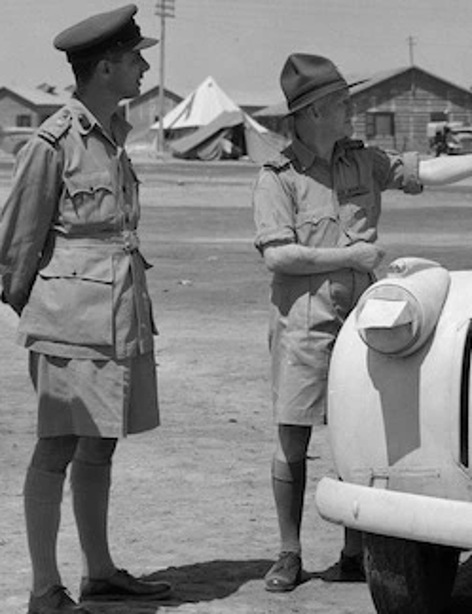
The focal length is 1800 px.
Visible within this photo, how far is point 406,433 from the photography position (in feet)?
18.4

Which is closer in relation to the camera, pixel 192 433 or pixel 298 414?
pixel 298 414

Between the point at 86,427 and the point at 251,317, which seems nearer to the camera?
the point at 86,427

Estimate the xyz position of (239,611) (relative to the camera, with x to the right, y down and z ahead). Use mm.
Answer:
(14, 1019, 6075)

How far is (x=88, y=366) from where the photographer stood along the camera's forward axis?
5.89 metres

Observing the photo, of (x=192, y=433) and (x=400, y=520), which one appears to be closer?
(x=400, y=520)

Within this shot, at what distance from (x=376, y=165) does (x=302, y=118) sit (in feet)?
1.16

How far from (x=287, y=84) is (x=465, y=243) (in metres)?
15.1

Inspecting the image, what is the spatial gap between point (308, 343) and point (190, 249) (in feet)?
48.8

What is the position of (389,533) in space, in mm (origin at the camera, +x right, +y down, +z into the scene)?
(468, 690, 5496)

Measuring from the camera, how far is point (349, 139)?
21.8 feet

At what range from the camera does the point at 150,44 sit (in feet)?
20.1

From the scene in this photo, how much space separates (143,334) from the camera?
5967 mm

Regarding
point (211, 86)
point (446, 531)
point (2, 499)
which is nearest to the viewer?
point (446, 531)

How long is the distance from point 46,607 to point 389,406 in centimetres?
132

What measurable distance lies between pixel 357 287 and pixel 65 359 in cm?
117

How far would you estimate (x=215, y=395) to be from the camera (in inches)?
418

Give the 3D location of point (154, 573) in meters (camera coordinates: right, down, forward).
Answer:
(-0.30, 0.98, 6.69)

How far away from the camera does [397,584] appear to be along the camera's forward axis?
225 inches

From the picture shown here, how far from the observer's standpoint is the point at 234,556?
22.9 ft

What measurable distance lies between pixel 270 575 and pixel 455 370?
4.10ft

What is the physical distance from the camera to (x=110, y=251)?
5937 mm

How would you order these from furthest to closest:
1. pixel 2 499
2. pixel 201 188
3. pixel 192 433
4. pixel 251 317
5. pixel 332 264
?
pixel 201 188
pixel 251 317
pixel 192 433
pixel 2 499
pixel 332 264
